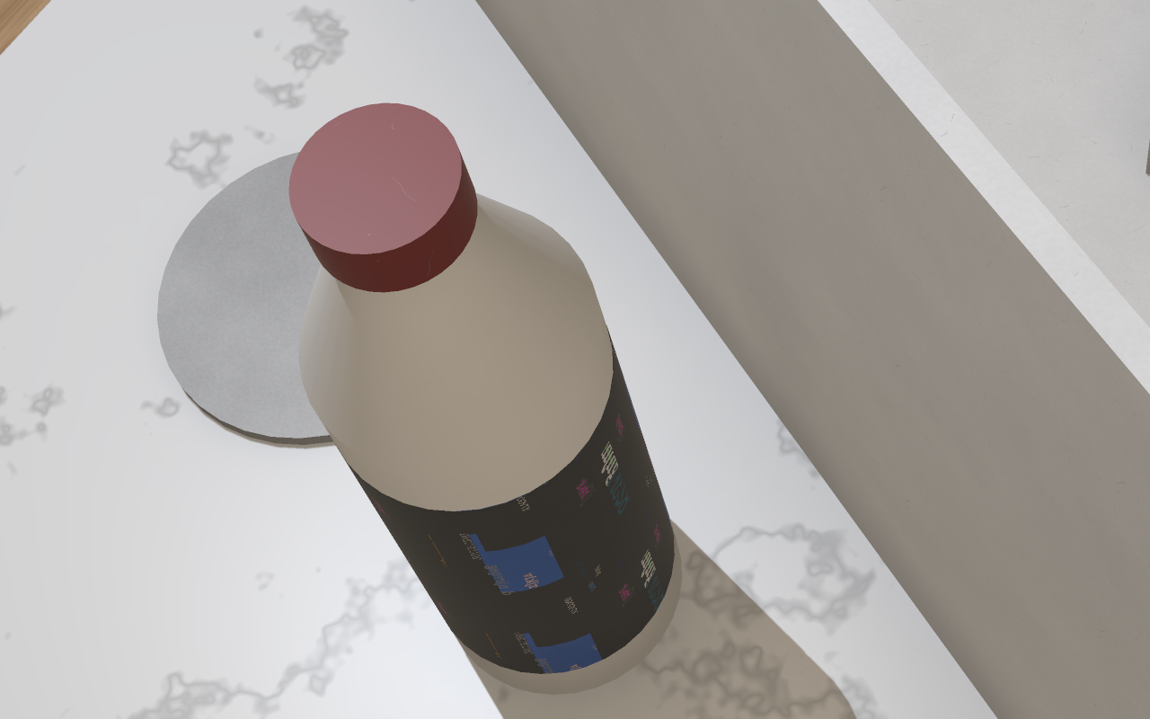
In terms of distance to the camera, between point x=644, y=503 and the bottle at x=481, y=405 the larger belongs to point x=644, y=503.
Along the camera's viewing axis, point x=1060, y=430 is 327 mm out.
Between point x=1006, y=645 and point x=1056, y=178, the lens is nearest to point x=1006, y=645.
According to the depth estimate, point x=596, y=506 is 438 mm from the camera.
